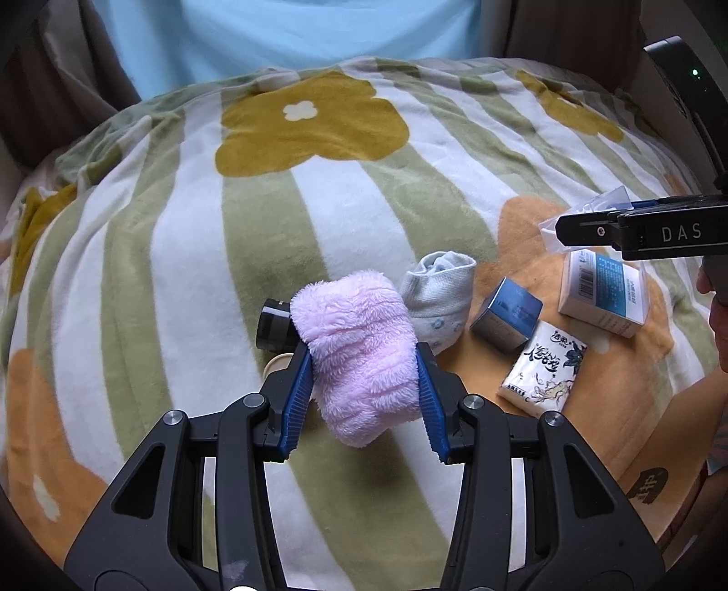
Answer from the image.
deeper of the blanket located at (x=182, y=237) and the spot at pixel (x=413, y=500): the blanket located at (x=182, y=237)
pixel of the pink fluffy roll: (x=360, y=350)
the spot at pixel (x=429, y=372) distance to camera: 98 millimeters
